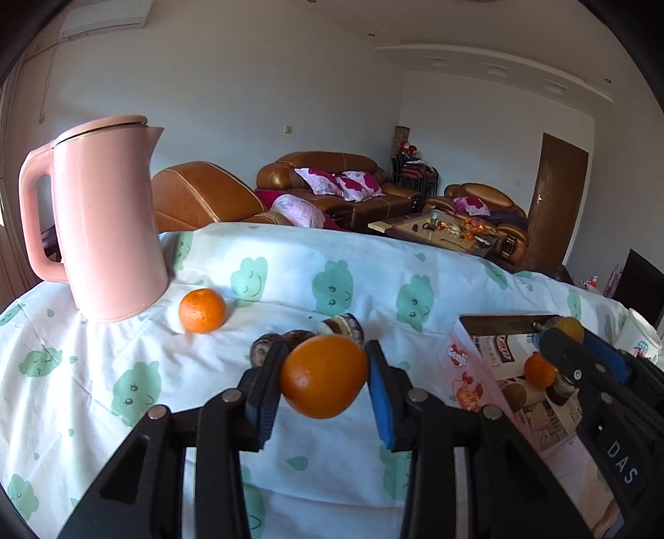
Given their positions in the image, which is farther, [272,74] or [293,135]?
[293,135]

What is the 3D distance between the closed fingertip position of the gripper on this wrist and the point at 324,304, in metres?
0.14

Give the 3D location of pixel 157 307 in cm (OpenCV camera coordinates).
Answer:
(-18.9, 2.7, 24.2)

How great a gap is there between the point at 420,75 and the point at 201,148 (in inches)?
159.38

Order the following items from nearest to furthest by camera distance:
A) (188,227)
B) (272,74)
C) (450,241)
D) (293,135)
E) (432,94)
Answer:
(188,227) < (450,241) < (272,74) < (293,135) < (432,94)

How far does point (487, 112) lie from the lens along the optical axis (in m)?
2.79

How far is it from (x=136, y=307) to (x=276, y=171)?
237.4cm

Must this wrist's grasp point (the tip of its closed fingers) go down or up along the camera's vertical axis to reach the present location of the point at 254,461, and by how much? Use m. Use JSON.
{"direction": "down", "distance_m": 0.077}

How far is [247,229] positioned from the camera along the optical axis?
310 millimetres

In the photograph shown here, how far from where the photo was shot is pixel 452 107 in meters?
3.13

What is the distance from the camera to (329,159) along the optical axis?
2.75 metres

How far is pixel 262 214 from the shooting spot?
1.07m

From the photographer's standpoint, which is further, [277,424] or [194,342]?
[194,342]

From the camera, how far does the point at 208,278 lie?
28.6 cm

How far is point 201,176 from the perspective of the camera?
1022 mm

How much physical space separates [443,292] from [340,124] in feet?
11.22

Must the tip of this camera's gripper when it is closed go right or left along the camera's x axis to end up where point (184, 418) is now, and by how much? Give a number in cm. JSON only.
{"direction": "left", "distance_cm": 4.6}

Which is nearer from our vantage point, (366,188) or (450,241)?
(450,241)

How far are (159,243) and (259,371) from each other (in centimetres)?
26.7

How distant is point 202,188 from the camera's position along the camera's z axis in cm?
98.1

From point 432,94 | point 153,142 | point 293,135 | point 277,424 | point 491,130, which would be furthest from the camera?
point 432,94

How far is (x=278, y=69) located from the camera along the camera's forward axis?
6.339 ft

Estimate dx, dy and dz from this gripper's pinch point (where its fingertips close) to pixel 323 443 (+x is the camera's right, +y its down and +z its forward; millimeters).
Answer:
(-1, 71, 14)

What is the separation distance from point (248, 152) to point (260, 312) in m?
2.47

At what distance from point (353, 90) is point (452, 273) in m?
3.71

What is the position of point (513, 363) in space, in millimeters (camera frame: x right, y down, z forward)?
(207, 88, 213)

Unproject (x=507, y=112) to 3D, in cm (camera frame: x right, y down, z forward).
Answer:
(295.3, -277.4, 256.9)
